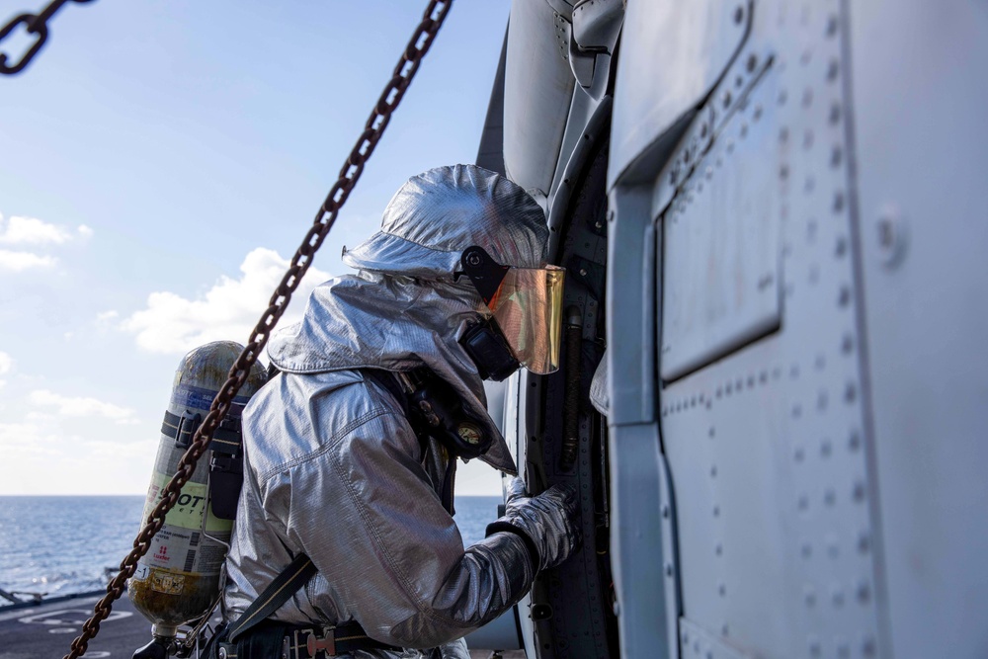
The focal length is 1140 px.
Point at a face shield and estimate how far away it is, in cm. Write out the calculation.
Location: (521, 306)
Opposite edges: (480, 247), (558, 367)
Span in pixels = sqrt((558 - 480)**2 + (367 - 247)**2) = 143 px
Actual span ~ 23.7 cm
Distance from the camera = focal length * actual span / span in pixels = 1140 * 23.7 / 143 = 188.9 cm
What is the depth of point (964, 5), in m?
0.989
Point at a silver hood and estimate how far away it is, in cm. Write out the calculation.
Location: (390, 336)
Opposite edges: (307, 308), (479, 375)
Span in pixels = sqrt((479 - 307)**2 + (375 - 308)**2) = 185 px
Actual span ~ 28.2 cm
Distance from the camera = focal length * actual span / span in pixels = 1140 * 28.2 / 185 = 173.8 cm
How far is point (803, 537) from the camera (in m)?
1.034
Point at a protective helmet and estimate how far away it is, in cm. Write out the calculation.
Location: (479, 252)
Opposite edges: (408, 181), (558, 357)
Span in pixels = sqrt((558 - 408)**2 + (357 - 181)**2) = 231 px
Actual span ~ 37.6 cm
Distance from the camera = focal length * actual span / span in pixels = 1140 * 37.6 / 231 = 185.6 cm
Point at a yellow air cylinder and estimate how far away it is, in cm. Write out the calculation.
Location: (193, 516)
Opposite edges: (169, 634), (216, 341)
Span in pixels = sqrt((216 - 169)**2 + (634 - 341)**2) = 297 px
Actual span ~ 47.6 cm
Distance from the camera = focal length * actual span / span in pixels = 1140 * 47.6 / 297 = 182.7 cm
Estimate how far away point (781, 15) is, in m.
1.090
